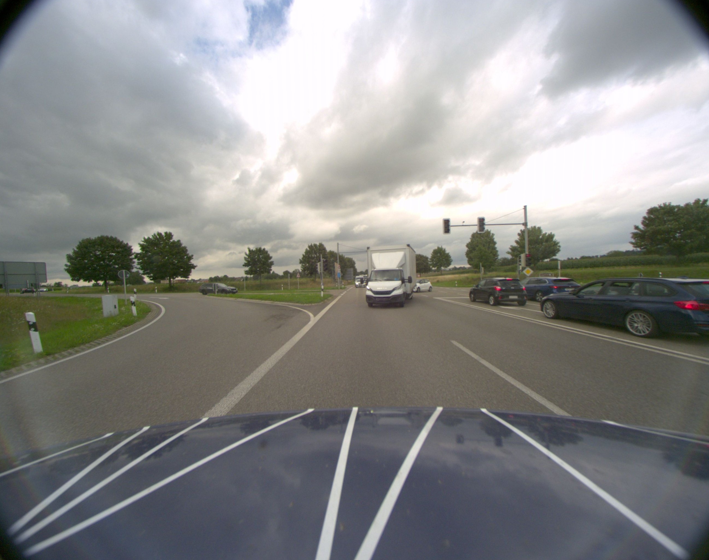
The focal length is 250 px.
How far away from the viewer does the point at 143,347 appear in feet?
23.0

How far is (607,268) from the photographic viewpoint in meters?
44.6

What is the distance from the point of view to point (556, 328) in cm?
765

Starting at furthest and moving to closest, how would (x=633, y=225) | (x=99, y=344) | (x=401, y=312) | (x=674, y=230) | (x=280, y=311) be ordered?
(x=633, y=225) → (x=674, y=230) → (x=280, y=311) → (x=401, y=312) → (x=99, y=344)

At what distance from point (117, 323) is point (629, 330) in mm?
17074

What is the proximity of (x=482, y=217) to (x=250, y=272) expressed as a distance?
4312 cm

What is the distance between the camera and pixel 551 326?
8.02m

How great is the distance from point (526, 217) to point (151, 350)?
2589cm

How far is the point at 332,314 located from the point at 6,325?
1460 cm

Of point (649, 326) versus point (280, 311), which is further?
point (280, 311)

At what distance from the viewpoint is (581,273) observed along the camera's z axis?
130 feet

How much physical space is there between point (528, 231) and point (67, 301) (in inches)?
2686

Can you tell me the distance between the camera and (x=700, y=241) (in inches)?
1425

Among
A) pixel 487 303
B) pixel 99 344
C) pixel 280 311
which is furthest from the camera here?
pixel 487 303

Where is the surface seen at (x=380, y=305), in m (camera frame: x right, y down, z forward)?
(1.61, 1.59, 15.20)

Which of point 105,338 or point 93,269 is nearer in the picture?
point 105,338

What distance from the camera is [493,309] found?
1236cm

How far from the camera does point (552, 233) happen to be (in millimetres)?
47928

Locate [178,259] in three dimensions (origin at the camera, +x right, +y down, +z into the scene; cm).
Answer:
(-3138, -357, 4471)

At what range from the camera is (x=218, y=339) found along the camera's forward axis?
7677 millimetres

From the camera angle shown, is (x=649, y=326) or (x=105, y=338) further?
(x=105, y=338)

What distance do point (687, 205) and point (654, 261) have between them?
600 inches

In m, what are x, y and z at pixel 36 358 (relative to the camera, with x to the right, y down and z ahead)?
(-7.65, 1.89, 6.05)
